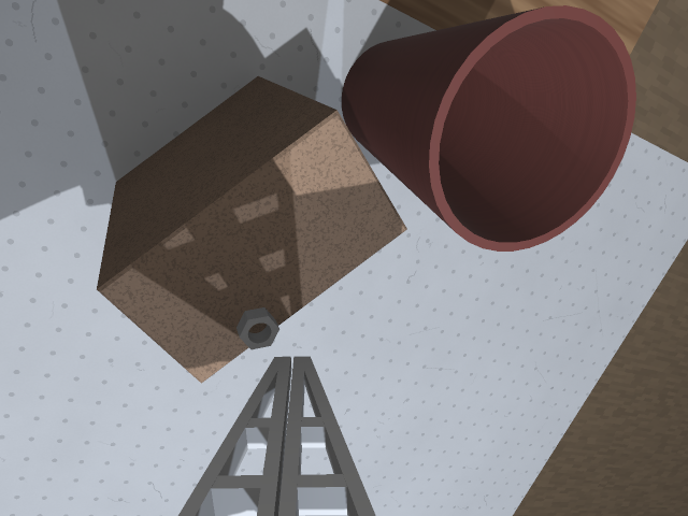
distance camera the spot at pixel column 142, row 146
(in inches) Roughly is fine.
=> About 8 inches from the camera.
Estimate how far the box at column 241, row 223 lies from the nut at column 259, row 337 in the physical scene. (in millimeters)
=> 33 millimeters
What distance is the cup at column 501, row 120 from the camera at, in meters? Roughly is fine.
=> Its depth is about 0.20 meters.
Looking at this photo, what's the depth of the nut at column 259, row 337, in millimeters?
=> The camera is 137 millimeters from the nut at column 259, row 337.
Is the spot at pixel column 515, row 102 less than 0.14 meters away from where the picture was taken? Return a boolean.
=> false
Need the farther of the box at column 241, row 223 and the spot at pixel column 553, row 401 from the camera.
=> It's the spot at pixel column 553, row 401.
